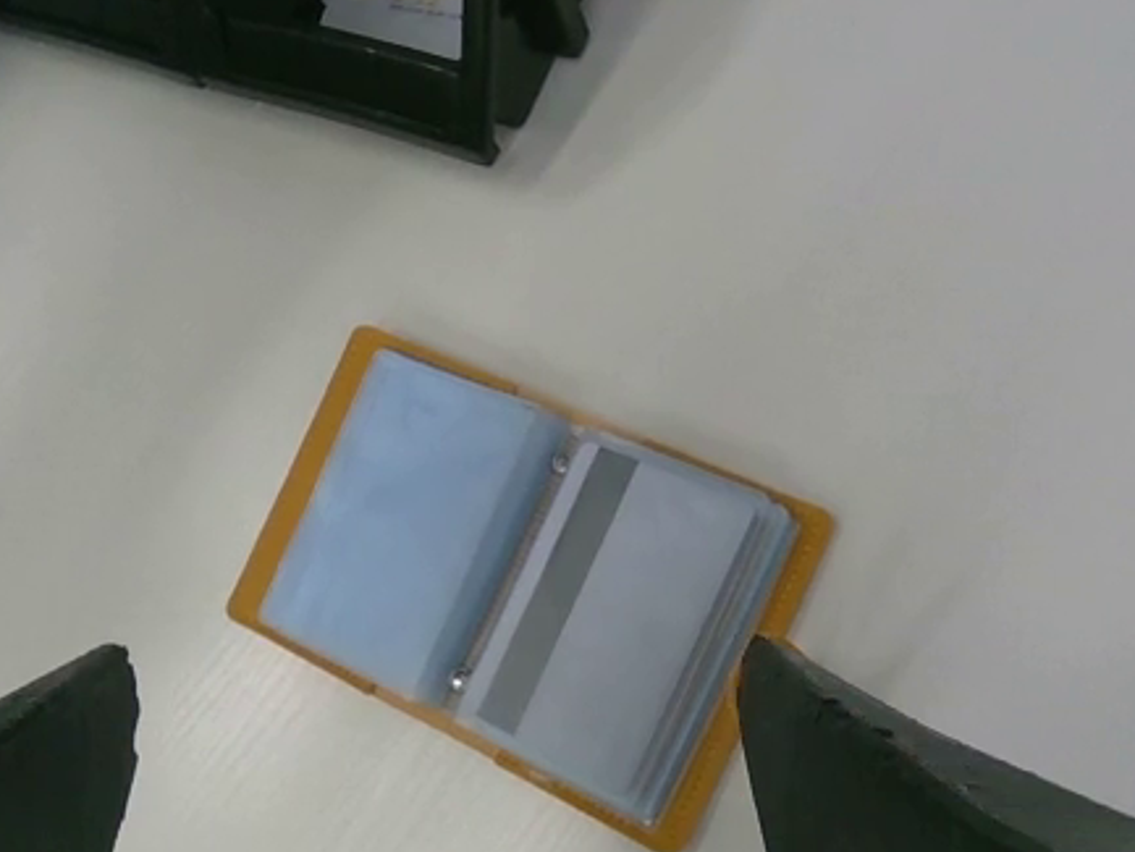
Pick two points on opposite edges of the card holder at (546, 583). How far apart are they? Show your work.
True size ~ 10.0 cm
Edge pixels: (453, 735), (597, 423)
Apparent size = sqrt((597 - 453)**2 + (735 - 423)**2) = 344 px
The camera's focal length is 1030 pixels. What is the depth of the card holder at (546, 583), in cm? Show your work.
Distance from the camera = focal length * true size / apparent size = 1030 * 10.0 / 344 = 29.9 cm
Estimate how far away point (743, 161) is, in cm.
31.2
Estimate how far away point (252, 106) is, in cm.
38.3
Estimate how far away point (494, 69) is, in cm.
29.5
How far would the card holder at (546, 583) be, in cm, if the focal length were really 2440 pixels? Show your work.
Distance from the camera = focal length * true size / apparent size = 2440 * 10.0 / 344 = 70.9 cm
